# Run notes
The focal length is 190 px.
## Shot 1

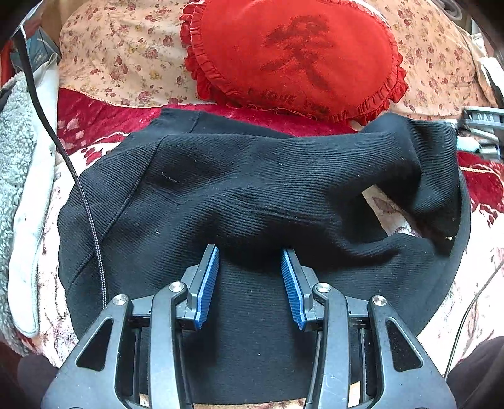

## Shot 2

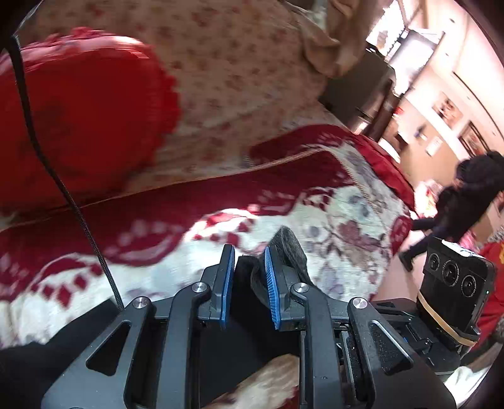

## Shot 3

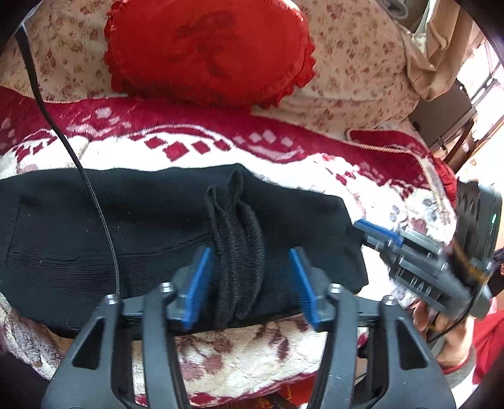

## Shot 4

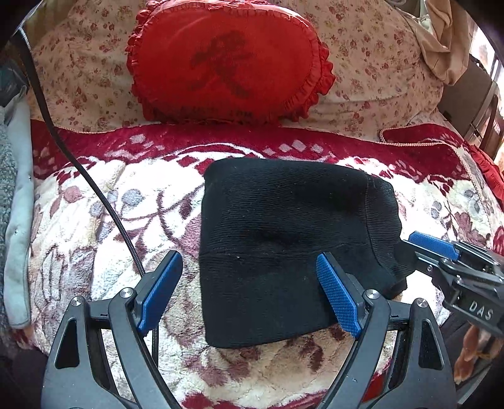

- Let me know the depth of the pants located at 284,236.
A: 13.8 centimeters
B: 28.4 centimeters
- A
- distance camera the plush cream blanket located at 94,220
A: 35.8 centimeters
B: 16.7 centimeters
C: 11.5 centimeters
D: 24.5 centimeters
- B
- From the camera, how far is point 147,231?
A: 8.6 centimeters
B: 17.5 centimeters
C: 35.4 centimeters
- B
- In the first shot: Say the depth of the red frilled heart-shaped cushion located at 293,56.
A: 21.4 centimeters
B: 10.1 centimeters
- A
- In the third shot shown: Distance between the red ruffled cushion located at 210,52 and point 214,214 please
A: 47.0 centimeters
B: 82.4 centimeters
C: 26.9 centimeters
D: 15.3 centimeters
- C
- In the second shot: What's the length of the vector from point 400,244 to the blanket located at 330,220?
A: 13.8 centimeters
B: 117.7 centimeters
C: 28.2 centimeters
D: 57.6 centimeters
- C
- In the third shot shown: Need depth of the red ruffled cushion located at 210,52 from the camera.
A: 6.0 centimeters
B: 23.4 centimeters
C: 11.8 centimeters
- B
